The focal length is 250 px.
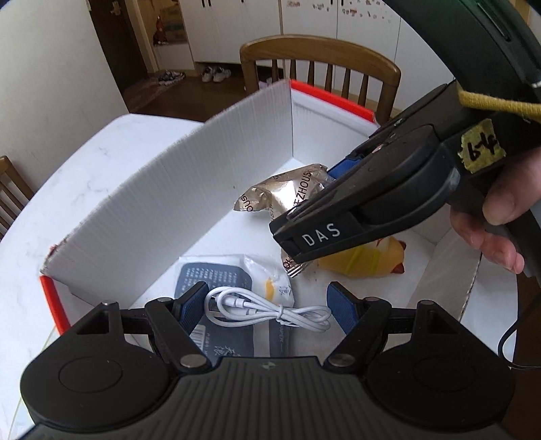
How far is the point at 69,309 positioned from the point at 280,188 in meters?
0.179

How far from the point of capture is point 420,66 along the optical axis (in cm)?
113.0

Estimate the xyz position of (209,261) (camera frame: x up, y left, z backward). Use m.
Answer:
(-0.028, 0.045, -0.190)

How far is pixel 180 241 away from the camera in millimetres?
235

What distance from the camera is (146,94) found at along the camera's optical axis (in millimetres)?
2099

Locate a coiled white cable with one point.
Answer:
[270,309]

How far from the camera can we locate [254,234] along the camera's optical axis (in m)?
0.254

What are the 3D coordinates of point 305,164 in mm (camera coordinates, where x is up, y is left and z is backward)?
(75, -45, -303)

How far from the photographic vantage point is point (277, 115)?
24.1 centimetres

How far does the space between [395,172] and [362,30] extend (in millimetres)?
1714

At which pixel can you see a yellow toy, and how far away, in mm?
(365, 262), 189 mm

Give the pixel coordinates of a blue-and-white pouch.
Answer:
(213, 281)

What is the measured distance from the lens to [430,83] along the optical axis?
3.870ft

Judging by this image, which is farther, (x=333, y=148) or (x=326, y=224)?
(x=333, y=148)

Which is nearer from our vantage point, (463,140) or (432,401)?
(432,401)

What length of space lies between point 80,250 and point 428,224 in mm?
307

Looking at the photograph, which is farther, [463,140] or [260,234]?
[260,234]

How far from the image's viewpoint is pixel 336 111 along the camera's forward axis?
20.7 centimetres

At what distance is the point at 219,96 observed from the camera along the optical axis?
75.06 inches
